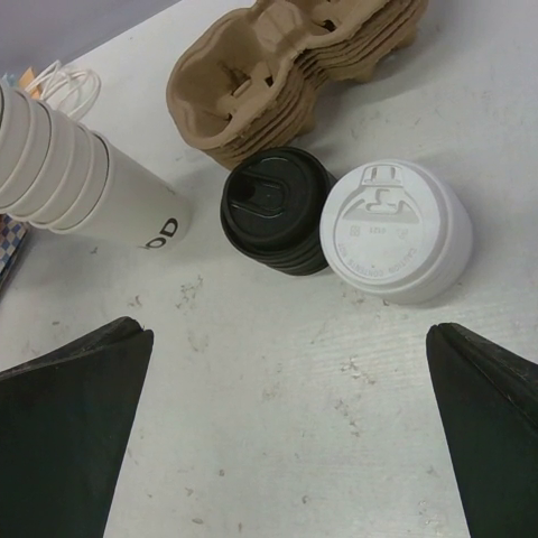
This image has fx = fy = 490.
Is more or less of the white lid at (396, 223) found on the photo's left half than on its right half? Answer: less
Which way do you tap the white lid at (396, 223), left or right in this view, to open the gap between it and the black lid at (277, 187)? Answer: right
